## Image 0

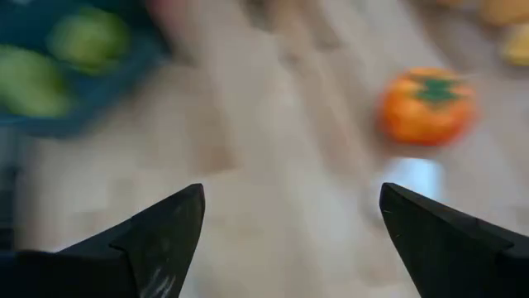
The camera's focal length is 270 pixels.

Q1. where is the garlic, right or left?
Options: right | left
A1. right

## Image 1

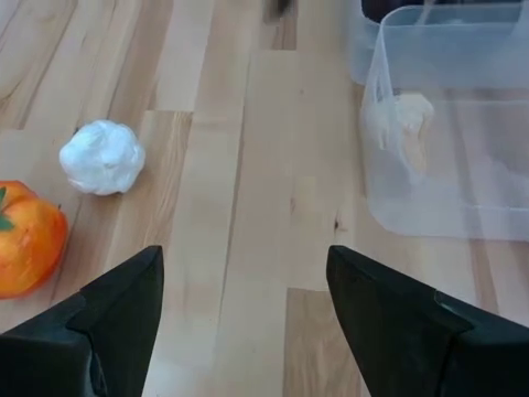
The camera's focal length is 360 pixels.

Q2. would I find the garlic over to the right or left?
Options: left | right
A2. left

